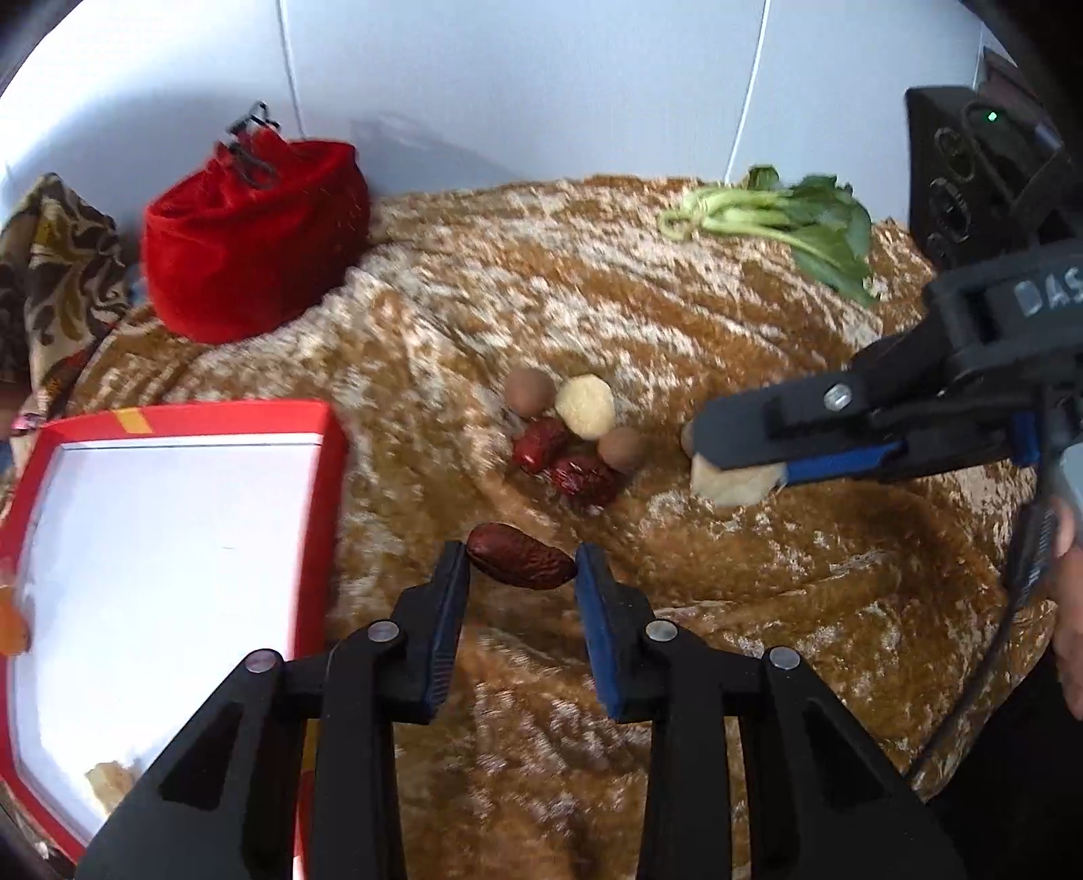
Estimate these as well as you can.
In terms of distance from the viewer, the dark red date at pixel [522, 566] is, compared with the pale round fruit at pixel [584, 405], closer.
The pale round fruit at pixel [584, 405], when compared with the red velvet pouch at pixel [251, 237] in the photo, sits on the right.
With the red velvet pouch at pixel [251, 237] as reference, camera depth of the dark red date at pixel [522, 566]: closer.
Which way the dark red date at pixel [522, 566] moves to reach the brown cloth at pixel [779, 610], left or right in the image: right.
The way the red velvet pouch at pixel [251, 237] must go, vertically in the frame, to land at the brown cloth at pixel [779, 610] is down.
